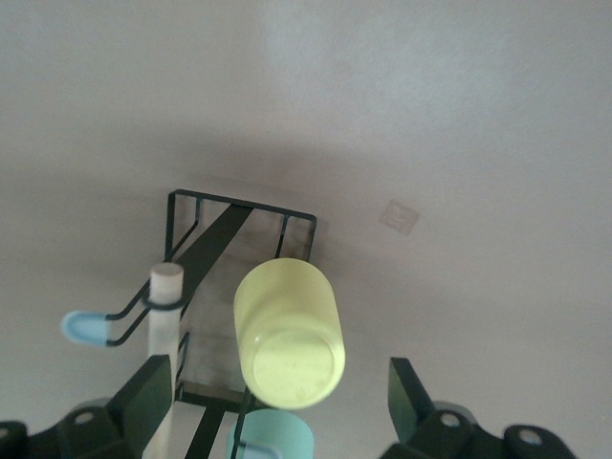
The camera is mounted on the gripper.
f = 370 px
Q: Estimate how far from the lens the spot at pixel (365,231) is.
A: Around 326mm
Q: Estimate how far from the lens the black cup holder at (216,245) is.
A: Around 237mm
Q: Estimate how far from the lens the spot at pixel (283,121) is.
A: Around 301mm
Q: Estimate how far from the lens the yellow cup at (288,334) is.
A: Around 204mm
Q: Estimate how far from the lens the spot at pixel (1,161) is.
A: Around 327mm
